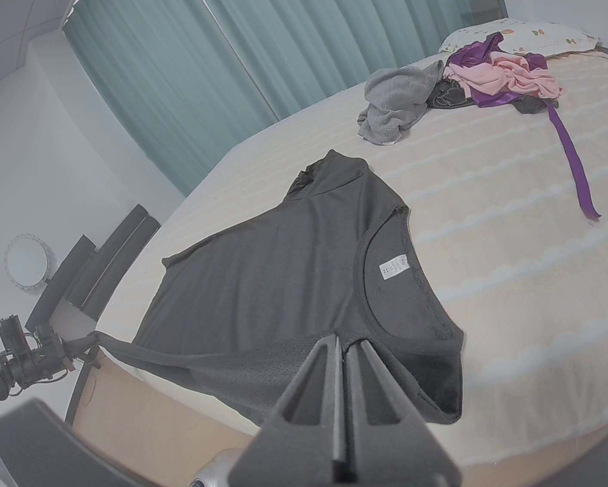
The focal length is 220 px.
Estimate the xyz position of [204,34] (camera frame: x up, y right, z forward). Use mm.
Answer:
(1532, -818, 1199)

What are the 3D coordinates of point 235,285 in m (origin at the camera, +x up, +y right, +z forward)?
(-0.070, -0.114, 0.364)

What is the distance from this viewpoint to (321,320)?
23.7 cm

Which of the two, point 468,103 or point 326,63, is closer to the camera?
point 468,103

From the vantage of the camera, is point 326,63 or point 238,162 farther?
point 326,63

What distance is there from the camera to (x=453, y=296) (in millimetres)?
173

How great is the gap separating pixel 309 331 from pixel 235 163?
101.2cm

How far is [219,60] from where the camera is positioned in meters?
1.350

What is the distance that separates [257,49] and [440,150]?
165.3 centimetres

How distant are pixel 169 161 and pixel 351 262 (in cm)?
272.2

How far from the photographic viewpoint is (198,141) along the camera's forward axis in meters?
1.974

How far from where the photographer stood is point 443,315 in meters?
0.165

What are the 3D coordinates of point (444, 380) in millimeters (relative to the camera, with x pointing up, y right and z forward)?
(-99, 95, 125)

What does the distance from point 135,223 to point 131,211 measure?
0.473 feet

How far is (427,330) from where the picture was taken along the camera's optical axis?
16.6 centimetres

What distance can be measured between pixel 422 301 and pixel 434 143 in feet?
0.977

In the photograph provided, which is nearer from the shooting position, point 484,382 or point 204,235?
point 484,382

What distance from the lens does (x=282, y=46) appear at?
121.0 centimetres

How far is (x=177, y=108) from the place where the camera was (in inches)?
68.51

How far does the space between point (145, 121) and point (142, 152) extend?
17.28 inches

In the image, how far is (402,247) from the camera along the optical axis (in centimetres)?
23.8

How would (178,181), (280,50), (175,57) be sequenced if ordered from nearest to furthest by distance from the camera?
(280,50) → (175,57) → (178,181)

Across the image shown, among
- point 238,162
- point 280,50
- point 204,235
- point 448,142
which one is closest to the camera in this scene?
point 448,142
